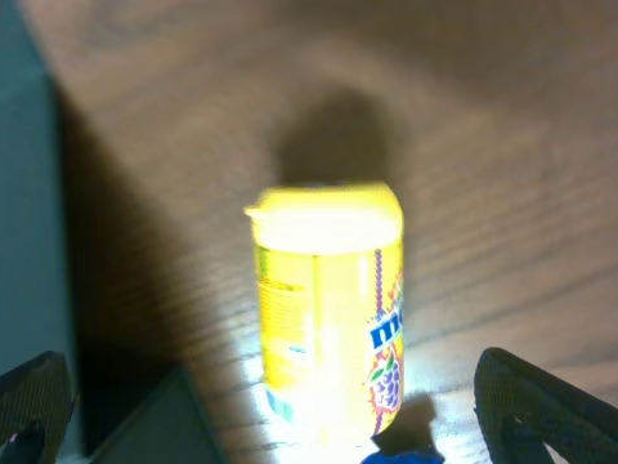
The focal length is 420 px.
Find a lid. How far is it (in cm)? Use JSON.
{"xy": [331, 219], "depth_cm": 13.9}
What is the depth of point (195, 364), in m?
0.223
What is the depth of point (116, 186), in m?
0.216
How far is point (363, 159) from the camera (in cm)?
18.6
